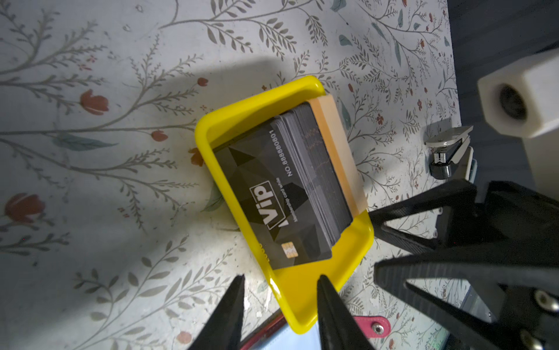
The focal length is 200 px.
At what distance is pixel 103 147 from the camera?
102 mm

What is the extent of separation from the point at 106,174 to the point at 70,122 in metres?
0.027

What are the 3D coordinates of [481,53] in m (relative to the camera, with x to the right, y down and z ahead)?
(0.439, -0.246, 0.423)

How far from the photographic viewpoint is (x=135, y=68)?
0.110m

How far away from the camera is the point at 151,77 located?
0.114 metres

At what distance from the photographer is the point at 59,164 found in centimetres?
9.3

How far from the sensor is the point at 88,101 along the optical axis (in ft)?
0.325

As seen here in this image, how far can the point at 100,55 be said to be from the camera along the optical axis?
10.2 cm

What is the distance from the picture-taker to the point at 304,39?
183mm

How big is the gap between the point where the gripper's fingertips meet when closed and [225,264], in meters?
0.055

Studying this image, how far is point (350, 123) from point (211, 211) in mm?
170

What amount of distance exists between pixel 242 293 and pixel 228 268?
5.2cm

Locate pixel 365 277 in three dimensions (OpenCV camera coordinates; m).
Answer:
(0.099, 0.109, 0.223)

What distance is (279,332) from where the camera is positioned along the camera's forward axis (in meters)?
0.147

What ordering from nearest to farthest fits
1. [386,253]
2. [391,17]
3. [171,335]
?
[171,335] → [386,253] → [391,17]

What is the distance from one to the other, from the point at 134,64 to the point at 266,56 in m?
0.092

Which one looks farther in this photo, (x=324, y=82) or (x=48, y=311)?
(x=324, y=82)

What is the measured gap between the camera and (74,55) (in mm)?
97

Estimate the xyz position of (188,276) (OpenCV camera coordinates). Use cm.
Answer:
(-5.6, 5.9, 12.2)

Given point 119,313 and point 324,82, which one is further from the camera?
point 324,82

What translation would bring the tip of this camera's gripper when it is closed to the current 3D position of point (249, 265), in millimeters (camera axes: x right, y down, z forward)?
(-22, 12, 49)

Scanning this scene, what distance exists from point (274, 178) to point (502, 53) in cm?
59.8

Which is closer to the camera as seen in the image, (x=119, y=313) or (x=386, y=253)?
(x=119, y=313)

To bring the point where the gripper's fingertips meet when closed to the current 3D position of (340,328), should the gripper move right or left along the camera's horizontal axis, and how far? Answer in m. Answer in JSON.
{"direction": "right", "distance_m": 0.020}

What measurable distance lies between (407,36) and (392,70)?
8.1 cm

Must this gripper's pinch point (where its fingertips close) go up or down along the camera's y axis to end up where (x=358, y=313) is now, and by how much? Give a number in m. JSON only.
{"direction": "down", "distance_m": 0.091}

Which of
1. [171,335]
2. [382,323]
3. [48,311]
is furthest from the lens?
[382,323]
